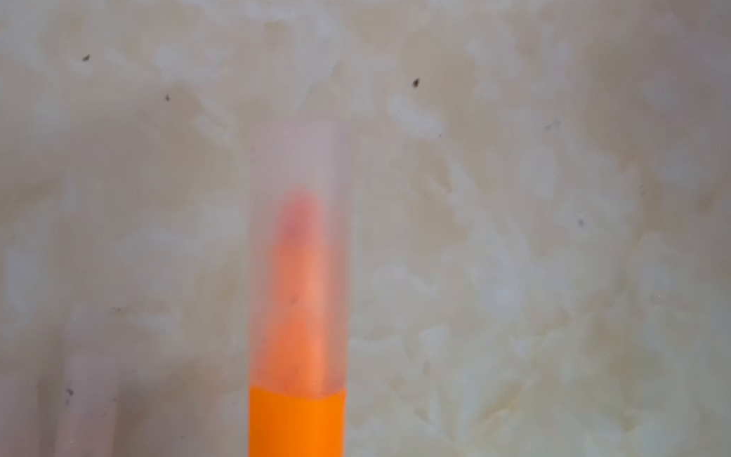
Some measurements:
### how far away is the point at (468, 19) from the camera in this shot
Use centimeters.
22.5

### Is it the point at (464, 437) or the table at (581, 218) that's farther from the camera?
table at (581, 218)

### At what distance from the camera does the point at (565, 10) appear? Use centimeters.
24.9

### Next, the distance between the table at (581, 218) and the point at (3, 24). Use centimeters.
23.0

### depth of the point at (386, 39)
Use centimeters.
20.6

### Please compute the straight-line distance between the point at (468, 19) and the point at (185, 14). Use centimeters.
12.2

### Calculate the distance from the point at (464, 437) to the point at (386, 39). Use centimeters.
14.8

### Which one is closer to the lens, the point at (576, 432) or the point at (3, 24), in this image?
point at (3, 24)

